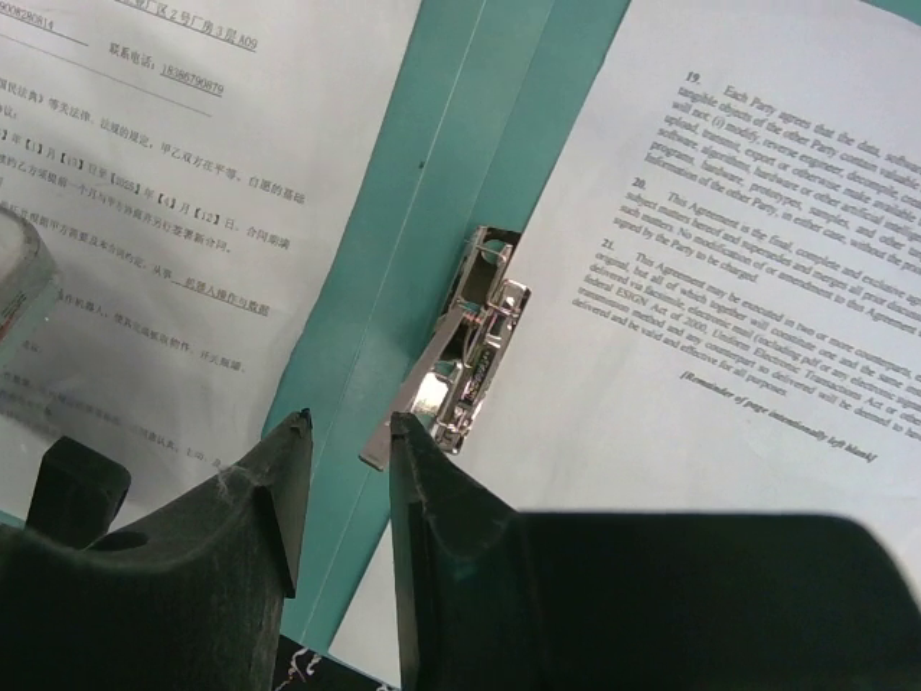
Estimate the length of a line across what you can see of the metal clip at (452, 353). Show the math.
True span ≈ 2.6 cm
Edges: (430, 341), (494, 375)
Apparent span = √((494 - 430)² + (375 - 341)²) = 72 px
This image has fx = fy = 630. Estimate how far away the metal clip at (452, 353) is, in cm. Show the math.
Distance from the camera = focal length × true span / apparent span = 630 × 2.6 / 72 = 22.8 cm
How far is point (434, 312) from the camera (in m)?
0.228
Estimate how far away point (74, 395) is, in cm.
26.2
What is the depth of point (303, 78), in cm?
21.2
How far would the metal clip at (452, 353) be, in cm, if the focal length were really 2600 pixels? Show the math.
Distance from the camera = focal length × true span / apparent span = 2600 × 2.6 / 72 = 93.9 cm
